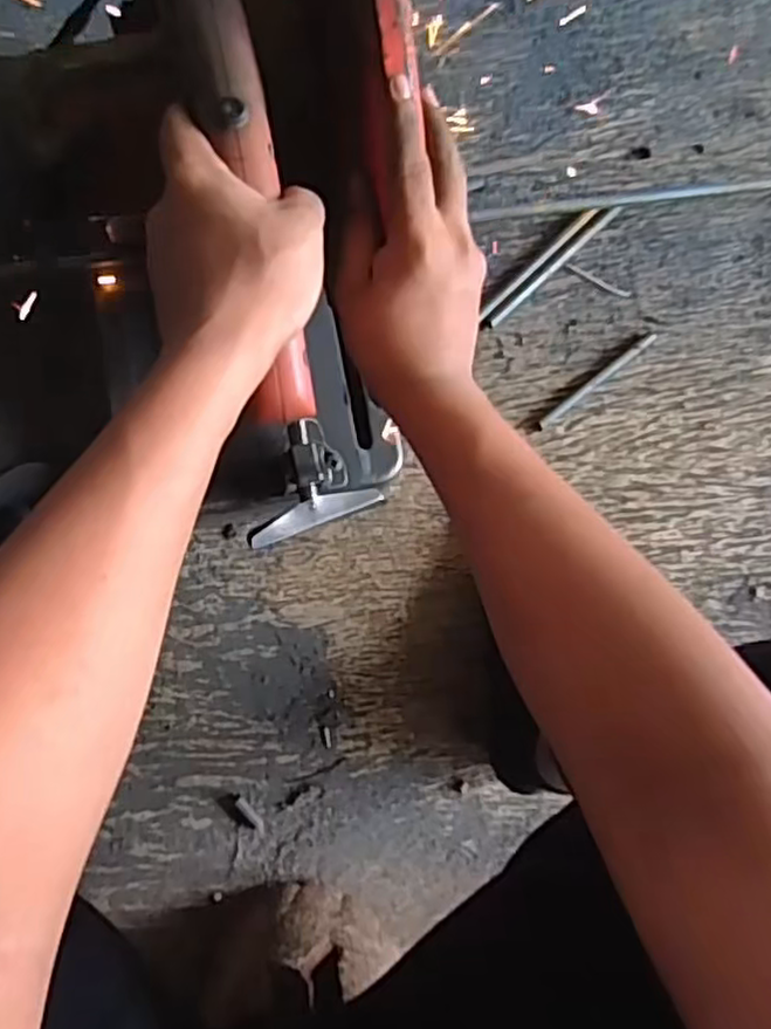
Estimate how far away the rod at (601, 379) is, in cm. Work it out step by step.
Endpoints: (537, 428), (655, 332)
Actual size ≈ 15.1 cm
Apparent size = √((655 - 537)² + (428 - 332)²) = 152 px
Focal length ≈ 790 px
Depth = focal length × actual size / apparent size = 790 × 15.1 / 152 = 78.5 cm
